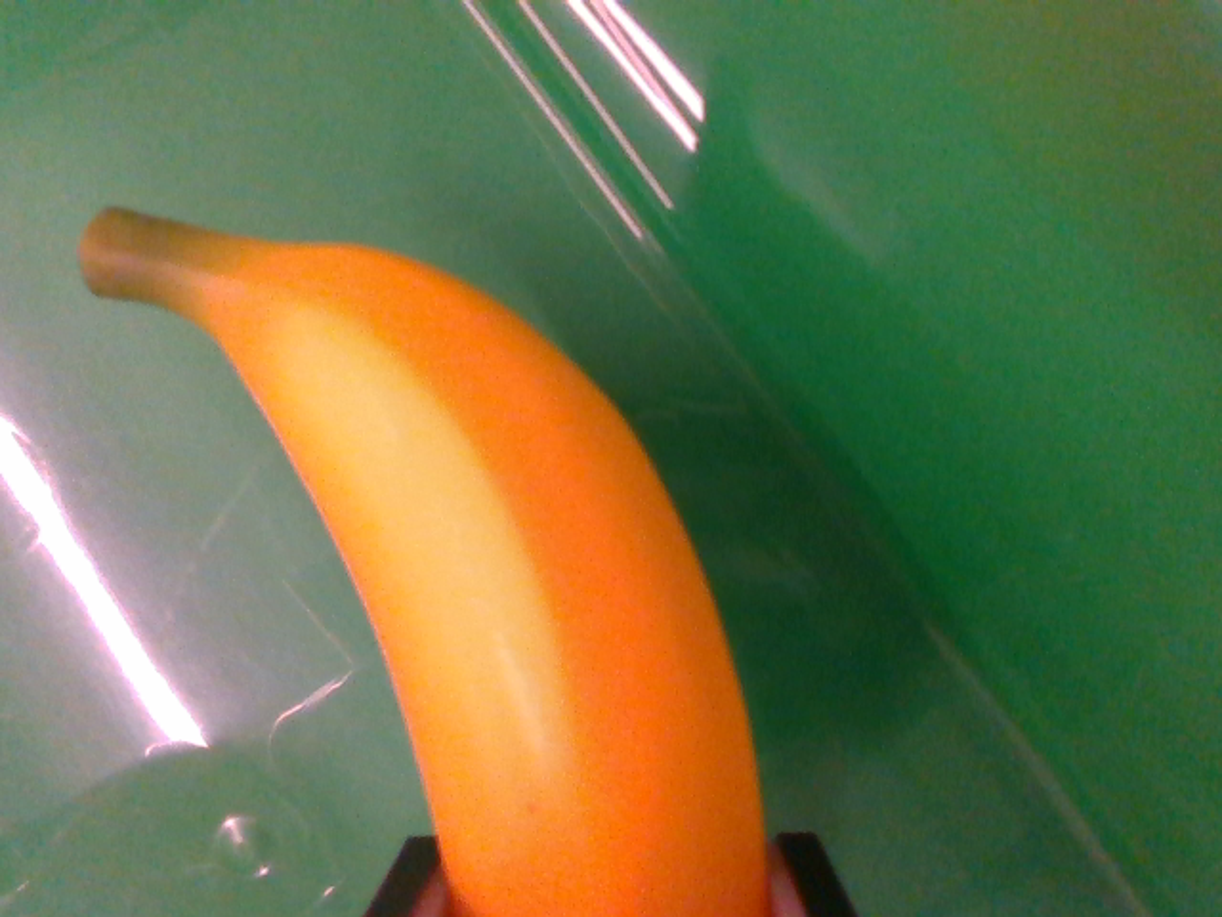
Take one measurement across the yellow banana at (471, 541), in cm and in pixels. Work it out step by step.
True span ≈ 3.4 cm
Edge pixels: (366, 603), (638, 445)
Apparent span = √((638 − 366)² + (603 − 445)²) = 315 px
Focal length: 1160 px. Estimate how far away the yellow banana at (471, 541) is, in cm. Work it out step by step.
Depth = focal length × true span ÷ apparent span = 1160 × 3.4 ÷ 315 = 12.5 cm
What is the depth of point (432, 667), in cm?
11.6
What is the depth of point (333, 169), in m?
0.19
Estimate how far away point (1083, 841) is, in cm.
18.9
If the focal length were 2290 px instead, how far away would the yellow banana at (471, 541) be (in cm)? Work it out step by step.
Depth = focal length × true span ÷ apparent span = 2290 × 3.4 ÷ 315 = 24.7 cm
